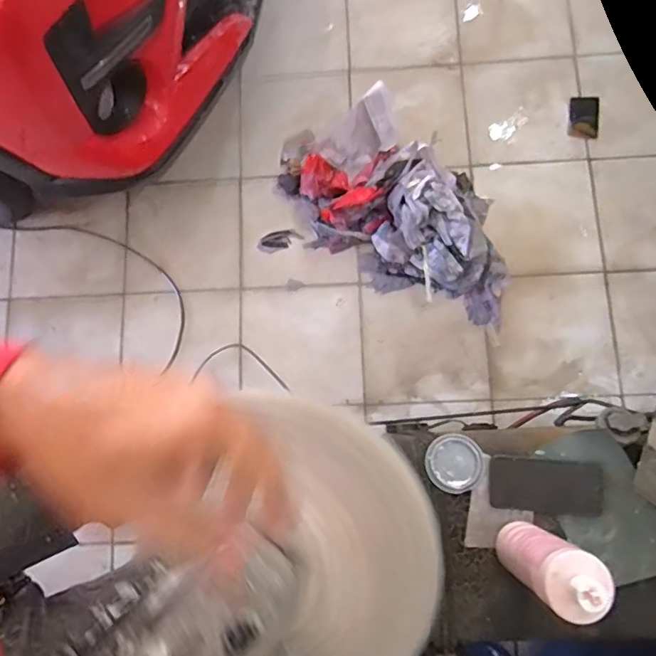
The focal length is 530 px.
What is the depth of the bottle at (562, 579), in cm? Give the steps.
Edges: (506, 524), (606, 614)
Physical size ≈ 18.1 cm
Apparent size = √((606 - 506)² + (614 - 524)²) = 135 px
Distance = focal length × physical size / apparent size = 530 × 18.1 / 135 = 71.1 cm
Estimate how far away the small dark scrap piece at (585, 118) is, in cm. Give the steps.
Edges: (583, 97), (584, 139)
Physical size ≈ 10.9 cm
Apparent size = √((584 - 583)² + (139 - 97)²) = 42 px
Distance = focal length × physical size / apparent size = 530 × 10.9 / 42 = 137.5 cm
